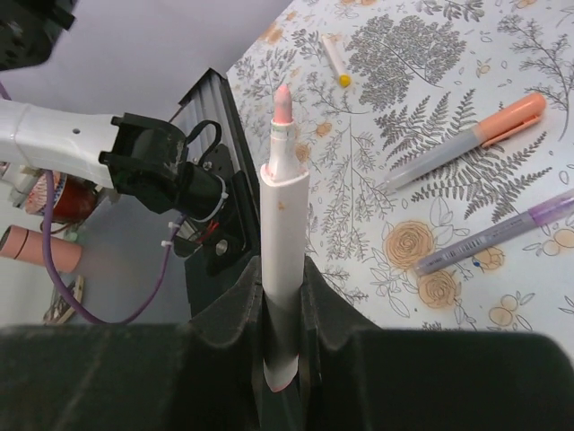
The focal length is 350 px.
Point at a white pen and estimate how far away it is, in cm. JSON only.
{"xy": [283, 181], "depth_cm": 8.2}
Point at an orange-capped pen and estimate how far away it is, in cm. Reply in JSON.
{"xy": [517, 117], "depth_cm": 23.7}
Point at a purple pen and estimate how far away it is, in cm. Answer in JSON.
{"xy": [557, 206], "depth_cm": 21.1}
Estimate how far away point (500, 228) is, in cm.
22.6
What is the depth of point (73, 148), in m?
0.342
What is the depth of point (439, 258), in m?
0.244
